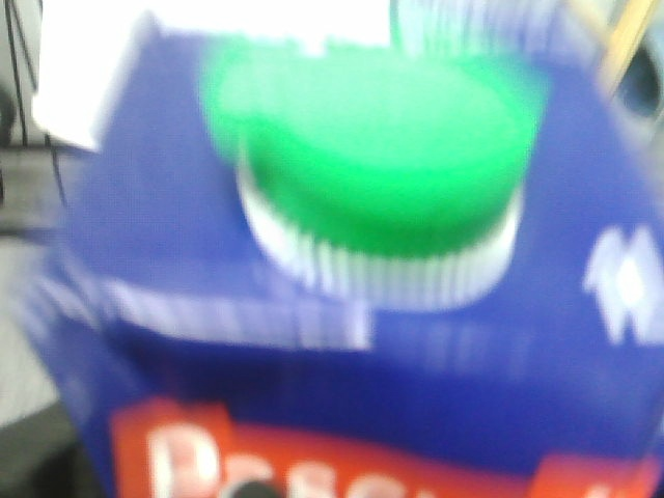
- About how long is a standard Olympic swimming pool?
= An Olympic swimming pool is 50 metres long.
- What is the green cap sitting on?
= The green cap is on the sloping top of a blue carton.
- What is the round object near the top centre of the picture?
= It is a green screw cap with a white ridged base.
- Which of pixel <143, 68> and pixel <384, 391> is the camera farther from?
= pixel <143, 68>
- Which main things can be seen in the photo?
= A blue carton, a green cap, a red label
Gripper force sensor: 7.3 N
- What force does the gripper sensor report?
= 7.3 N
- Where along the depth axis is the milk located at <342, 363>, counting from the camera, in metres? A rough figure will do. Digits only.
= 0.08
